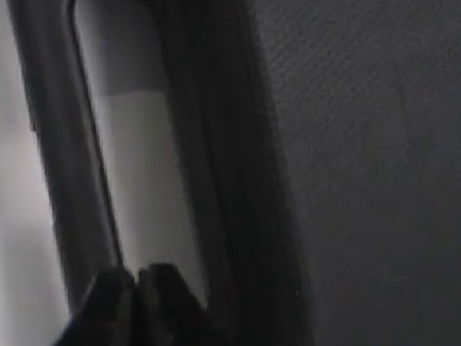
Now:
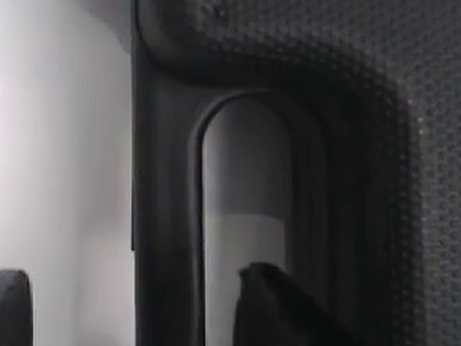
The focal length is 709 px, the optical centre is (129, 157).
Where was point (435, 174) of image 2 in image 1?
out of view
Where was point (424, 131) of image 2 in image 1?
out of view
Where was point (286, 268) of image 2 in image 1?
[171, 128]
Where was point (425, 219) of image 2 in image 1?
[261, 26]
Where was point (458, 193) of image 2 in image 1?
out of view
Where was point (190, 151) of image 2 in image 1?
[62, 19]
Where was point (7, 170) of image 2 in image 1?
out of view
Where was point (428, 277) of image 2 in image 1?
[274, 72]
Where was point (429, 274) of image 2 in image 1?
[275, 70]
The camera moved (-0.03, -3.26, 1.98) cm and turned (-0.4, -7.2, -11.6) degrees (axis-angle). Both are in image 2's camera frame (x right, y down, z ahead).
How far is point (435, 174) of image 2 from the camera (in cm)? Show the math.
Same point in image 1: out of view, so can't triangulate
Estimated depth ~ 13.1 cm
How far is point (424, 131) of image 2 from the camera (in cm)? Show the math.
Same point in image 1: out of view, so can't triangulate
Estimated depth ~ 13.1 cm
